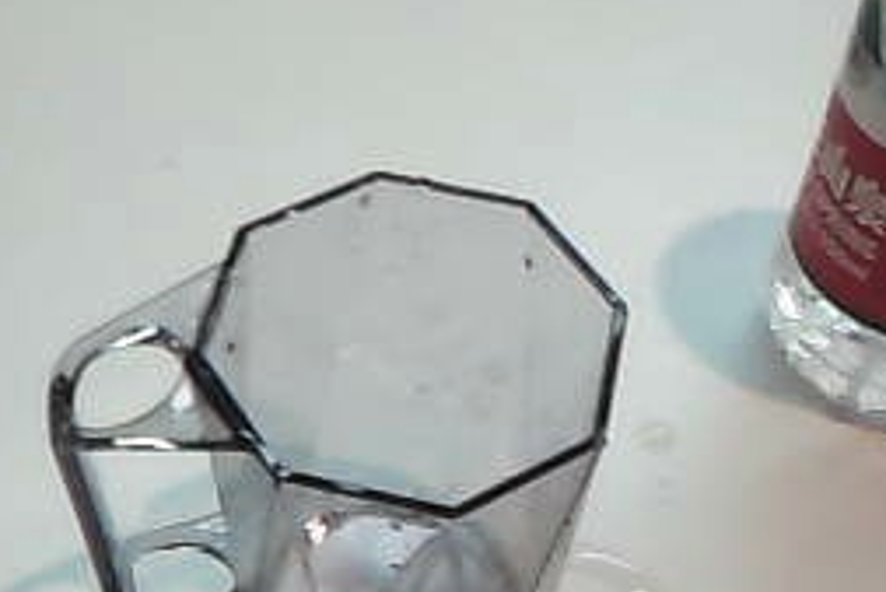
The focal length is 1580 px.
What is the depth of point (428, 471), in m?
0.370
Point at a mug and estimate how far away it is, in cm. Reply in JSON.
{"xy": [386, 383], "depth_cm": 35.3}
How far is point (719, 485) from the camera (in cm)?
40.0
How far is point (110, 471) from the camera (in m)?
0.394
